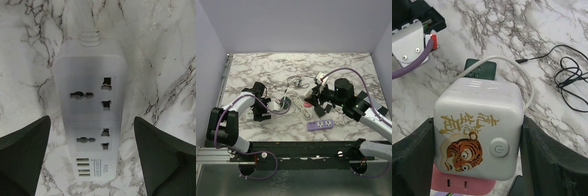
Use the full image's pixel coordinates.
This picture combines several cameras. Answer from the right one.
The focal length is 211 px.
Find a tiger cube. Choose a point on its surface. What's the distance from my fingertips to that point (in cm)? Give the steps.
Where the fingertips would meet: pixel (482, 123), depth ≈ 14.9 cm
Tiger cube: pixel (479, 118), depth ≈ 12.9 cm
Forward = object depth - fingertip depth = 12.9 - 14.9 = -2.0 cm
Right of the fingertips ≈ -0.2 cm
Down from the fingertips ≈ -0.5 cm
Total distance = √(forward² + right² + down²) = √((-2.0)² + (-0.2)² + (-0.5)²) = 2.1 cm
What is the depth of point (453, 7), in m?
0.510
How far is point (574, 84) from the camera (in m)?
0.441
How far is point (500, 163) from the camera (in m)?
0.137
